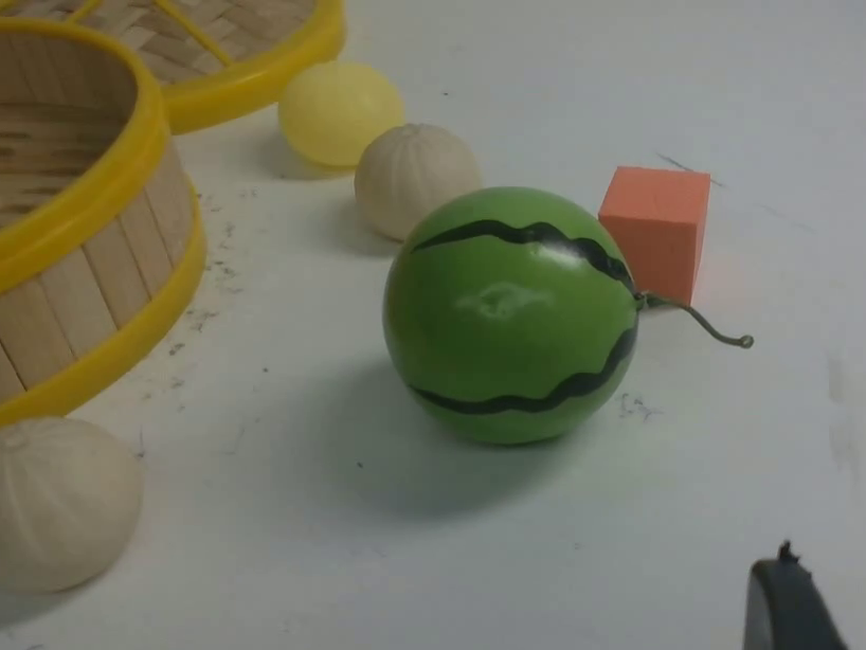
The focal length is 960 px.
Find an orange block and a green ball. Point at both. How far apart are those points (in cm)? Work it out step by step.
Orange block: pixel (652, 215), depth ≈ 31.7 cm
Green ball: pixel (511, 308), depth ≈ 24.8 cm
Gap in the image plane ≈ 6.0 cm
Depth gap = 31.7 − 24.8 = 6.9 cm
Distance = √(gap in the image plane² + depth gap²) = √(6.0² + 6.9²) = 9.1 cm
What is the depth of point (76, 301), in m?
0.309
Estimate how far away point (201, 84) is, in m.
0.454
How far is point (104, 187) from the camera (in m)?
0.308
